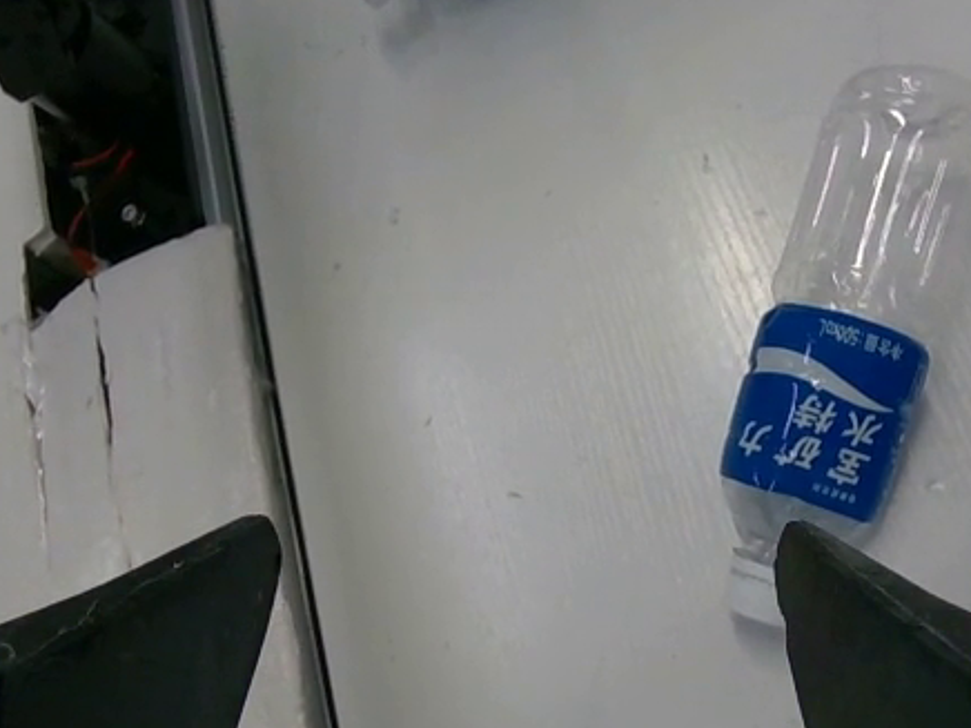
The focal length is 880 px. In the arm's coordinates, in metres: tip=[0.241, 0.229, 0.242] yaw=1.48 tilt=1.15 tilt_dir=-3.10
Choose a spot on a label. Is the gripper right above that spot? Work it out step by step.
Label: pixel (831, 388)
Spot straight below the gripper: (702, 612)
Gap right in the picture ≈ 0.057 m
Gap up in the picture ≈ 0.072 m
Picture right, in the arm's axes = (cos(yaw), sin(yaw)) = (cos(1.48), sin(1.48)) = (0.091, 0.996)
Picture up, in the arm's axes = (-sin(yaw), cos(yaw)) = (-0.996, 0.091)
Move = gap right * picture right + gap up * picture up = 0.057 * (0.091, 0.996) + 0.072 * (-0.996, 0.091) = (-0.067, 0.063) m
Target = tip + move = (0.241, 0.229) + (-0.067, 0.063) = (0.174, 0.292) m
Distance to move = sqrt((-0.067)^2 + 0.063^2) = 0.092 m
Lined up (within 0.02 m)? 0.092 >= 0.02, so no
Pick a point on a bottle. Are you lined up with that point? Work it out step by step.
Bottle: pixel (865, 279)
Spot straight below the gripper: (702, 612)
Gap right in the picture ≈ 0.072 m
Gap up in the picture ≈ 0.115 m
Picture right, in the arm's axes = (cos(yaw), sin(yaw)) = (cos(1.48), sin(1.48)) = (0.091, 0.996)
Picture up, in the arm's axes = (-sin(yaw), cos(yaw)) = (-0.996, 0.091)
Move = gap right * picture right + gap up * picture up = 0.072 * (0.091, 0.996) + 0.115 * (-0.996, 0.091) = (-0.108, 0.082) m
Target = tip + move = (0.241, 0.229) + (-0.108, 0.082) = (0.133, 0.311) m
Distance to move = sqrt((-0.108)^2 + 0.082^2) = 0.136 m
Lined up (within 0.02 m)? 0.136 >= 0.02, so no
